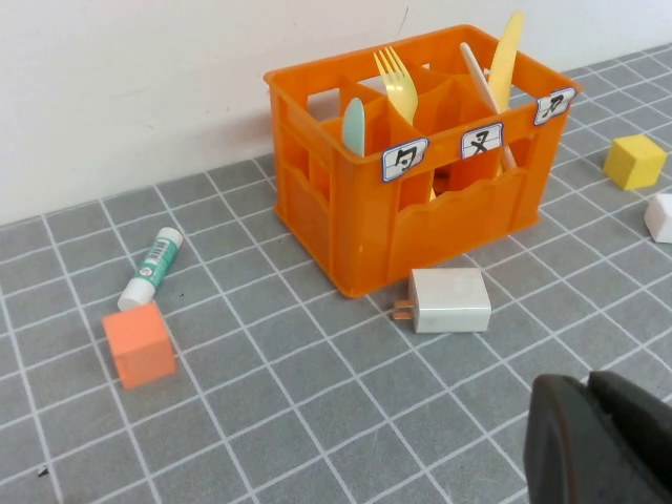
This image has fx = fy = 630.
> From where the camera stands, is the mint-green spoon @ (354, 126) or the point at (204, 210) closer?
Going with the mint-green spoon @ (354, 126).
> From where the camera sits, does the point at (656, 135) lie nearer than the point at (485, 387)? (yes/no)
no
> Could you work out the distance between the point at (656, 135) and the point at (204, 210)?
That's roughly 485mm.
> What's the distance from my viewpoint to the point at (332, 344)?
467mm.
